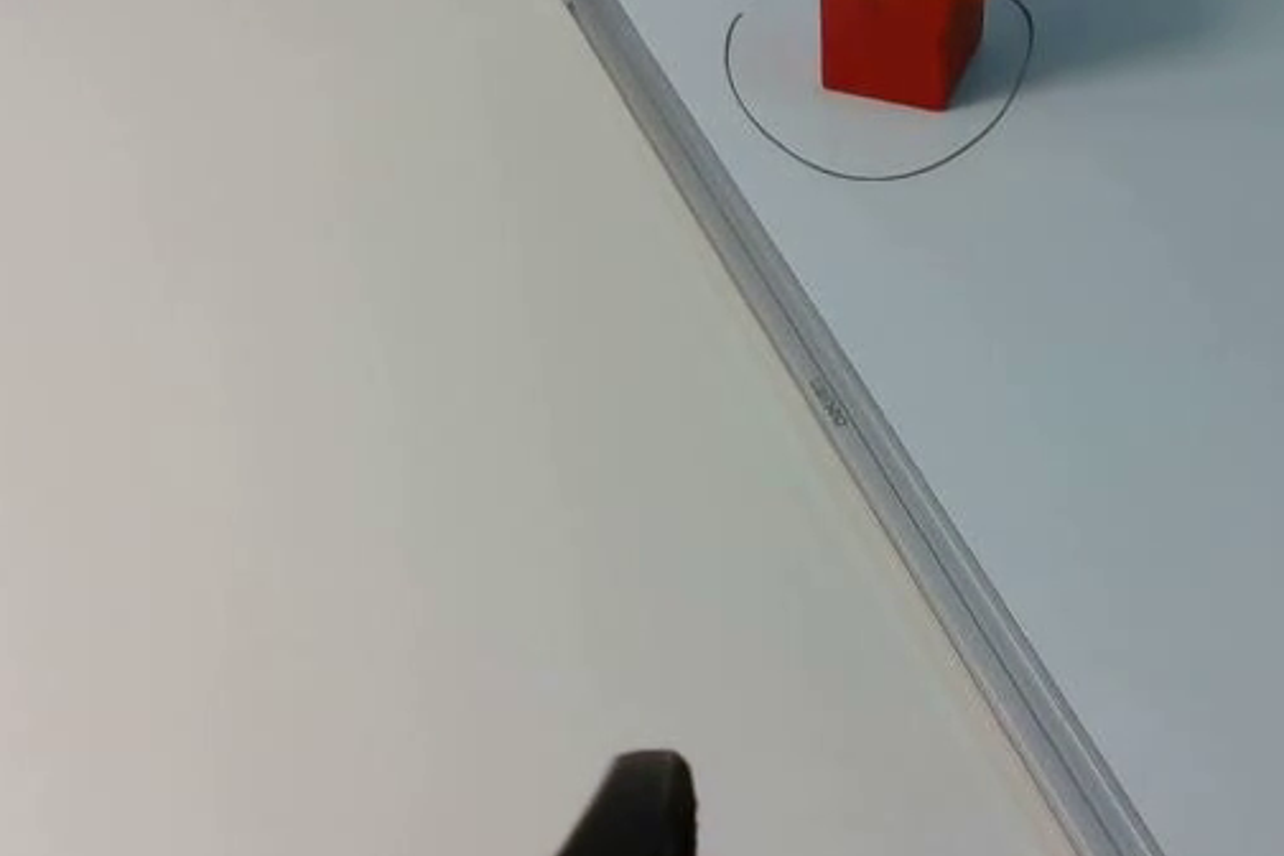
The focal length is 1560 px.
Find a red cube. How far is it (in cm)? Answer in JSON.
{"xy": [895, 42], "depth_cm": 58.0}
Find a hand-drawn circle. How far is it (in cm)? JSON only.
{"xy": [844, 136], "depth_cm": 59.2}
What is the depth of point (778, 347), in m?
0.525
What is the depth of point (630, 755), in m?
0.424
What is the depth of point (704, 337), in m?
0.531
